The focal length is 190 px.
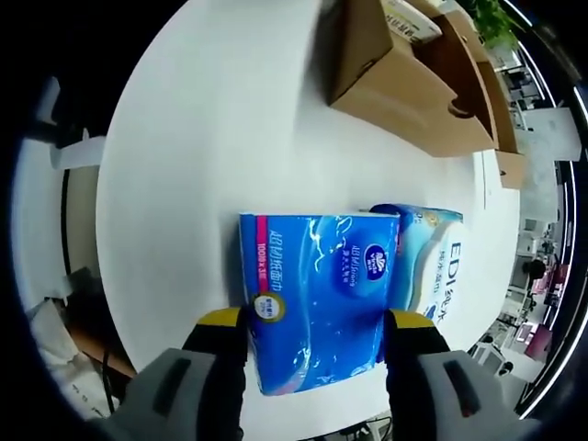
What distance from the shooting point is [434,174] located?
0.659 ft

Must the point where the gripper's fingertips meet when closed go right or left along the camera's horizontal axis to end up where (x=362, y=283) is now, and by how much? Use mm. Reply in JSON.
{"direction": "right", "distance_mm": 20}

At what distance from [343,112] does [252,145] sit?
89 millimetres

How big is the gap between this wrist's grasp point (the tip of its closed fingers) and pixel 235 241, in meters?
0.078

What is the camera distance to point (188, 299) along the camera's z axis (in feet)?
0.419

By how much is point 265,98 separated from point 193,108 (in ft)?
0.202

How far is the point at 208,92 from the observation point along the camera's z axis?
0.388ft

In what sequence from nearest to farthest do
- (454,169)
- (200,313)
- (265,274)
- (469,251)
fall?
(265,274) → (200,313) → (454,169) → (469,251)

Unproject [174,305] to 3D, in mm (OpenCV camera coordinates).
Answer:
(-111, 68, 123)

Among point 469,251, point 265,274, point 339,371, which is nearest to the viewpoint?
point 265,274

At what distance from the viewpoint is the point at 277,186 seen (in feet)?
0.473

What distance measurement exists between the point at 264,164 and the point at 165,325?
6.51 inches

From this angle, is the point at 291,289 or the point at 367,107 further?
the point at 367,107

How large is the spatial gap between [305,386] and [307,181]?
0.157 m

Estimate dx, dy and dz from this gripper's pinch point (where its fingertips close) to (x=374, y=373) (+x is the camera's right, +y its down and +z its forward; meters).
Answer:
(0.084, 0.157, 0.075)

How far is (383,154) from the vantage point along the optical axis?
0.173 meters

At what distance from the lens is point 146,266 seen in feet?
0.375

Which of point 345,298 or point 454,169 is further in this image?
point 454,169

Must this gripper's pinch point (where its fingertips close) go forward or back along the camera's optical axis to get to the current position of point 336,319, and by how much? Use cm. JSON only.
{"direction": "back", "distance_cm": 2.7}

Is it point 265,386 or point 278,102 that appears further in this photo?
point 278,102

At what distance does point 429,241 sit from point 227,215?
148 mm

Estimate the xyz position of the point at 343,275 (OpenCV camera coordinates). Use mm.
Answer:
(19, 27, 99)

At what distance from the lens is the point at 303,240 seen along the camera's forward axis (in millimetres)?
92

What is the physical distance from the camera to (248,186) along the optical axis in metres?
0.137

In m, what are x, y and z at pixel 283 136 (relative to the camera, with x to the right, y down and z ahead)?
(-0.019, -0.069, 0.142)

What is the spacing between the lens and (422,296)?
0.114m

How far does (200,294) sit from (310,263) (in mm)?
101
